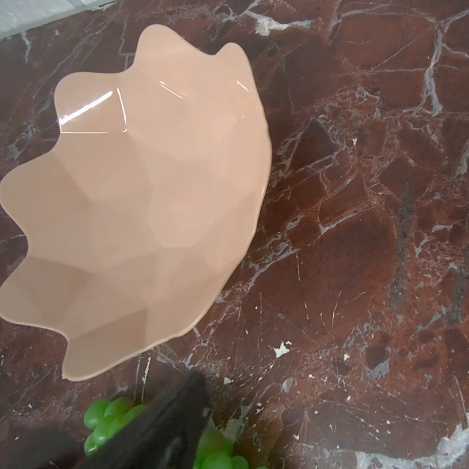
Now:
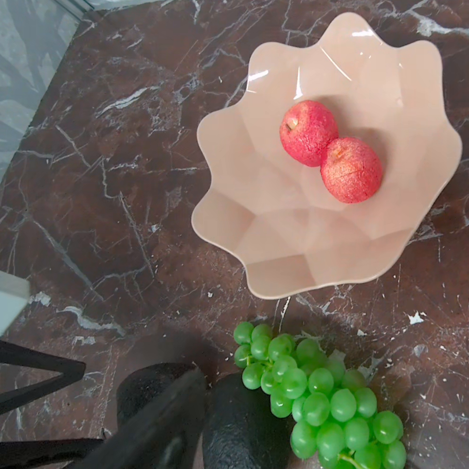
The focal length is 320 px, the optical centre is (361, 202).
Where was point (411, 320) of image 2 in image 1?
[277, 353]
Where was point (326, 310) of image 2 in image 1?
[189, 363]
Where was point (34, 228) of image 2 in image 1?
out of view
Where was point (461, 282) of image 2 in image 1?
[322, 298]
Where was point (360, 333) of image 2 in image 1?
[226, 381]
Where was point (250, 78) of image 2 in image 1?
[67, 118]
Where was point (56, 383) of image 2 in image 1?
out of view
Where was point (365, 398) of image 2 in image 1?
[214, 466]
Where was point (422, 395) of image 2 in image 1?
[296, 436]
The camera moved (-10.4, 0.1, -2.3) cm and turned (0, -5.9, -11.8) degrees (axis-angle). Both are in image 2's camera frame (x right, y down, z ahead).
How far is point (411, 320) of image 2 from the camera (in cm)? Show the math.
In image 1: (277, 353)
Lens distortion: small, but non-square pixels can throw off triangulation
Depth ≈ 27.6 cm
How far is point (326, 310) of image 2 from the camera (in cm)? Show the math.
In image 1: (189, 363)
Lens distortion: small, but non-square pixels can throw off triangulation
Depth ≈ 30.0 cm
